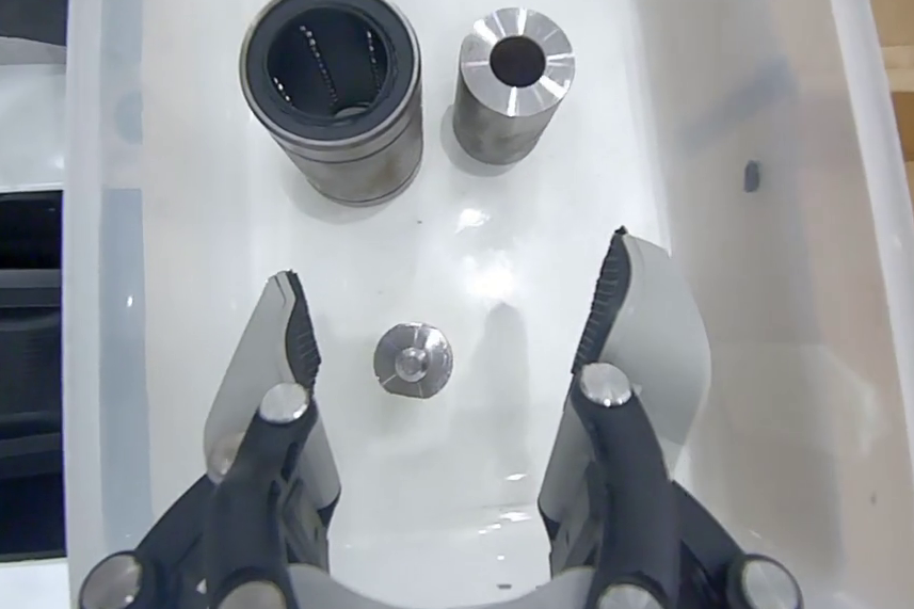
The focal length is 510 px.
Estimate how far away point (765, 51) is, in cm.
15.1
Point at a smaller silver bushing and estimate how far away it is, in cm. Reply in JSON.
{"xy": [517, 67], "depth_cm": 17.3}
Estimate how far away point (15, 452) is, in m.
0.470
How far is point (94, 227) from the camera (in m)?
0.110
